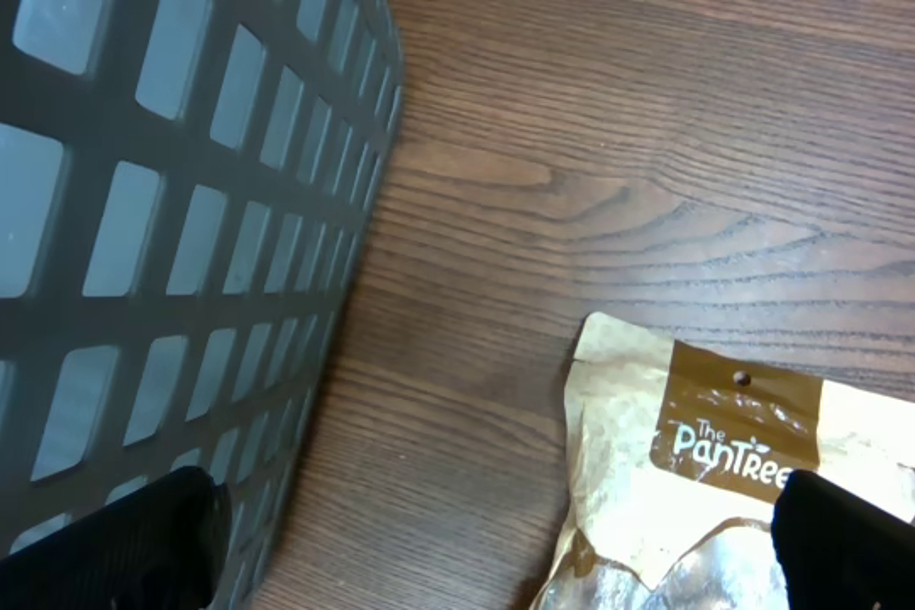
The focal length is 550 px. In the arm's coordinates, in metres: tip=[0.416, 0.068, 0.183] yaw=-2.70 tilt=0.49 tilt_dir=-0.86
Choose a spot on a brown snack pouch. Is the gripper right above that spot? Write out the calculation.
Brown snack pouch: at (697, 424)
Spot straight below the gripper: (533, 379)
Offset right in the image ≈ 0.075 m
Offset up in the image ≈ -0.015 m
Image right, in the arm's axes = (cos(yaw), sin(yaw)) = (cos(-2.70), sin(-2.70)) = (-0.904, -0.427)
Image up, in the arm's axes = (-sin(yaw), cos(yaw)) = (0.427, -0.904)
Move = offset right × image right + offset up × image up = 0.075 × (-0.904, -0.427) + (-0.015) × (0.427, -0.904) = (-0.074, -0.018) m
Target = tip + move = (0.416, 0.068) + (-0.074, -0.018) = (0.342, 0.050) m
Distance to move = √((-0.074)² + (-0.018)²) = 0.076 m
Lined up (within 0.02 m)? 0.076 ≥ 0.02, so no
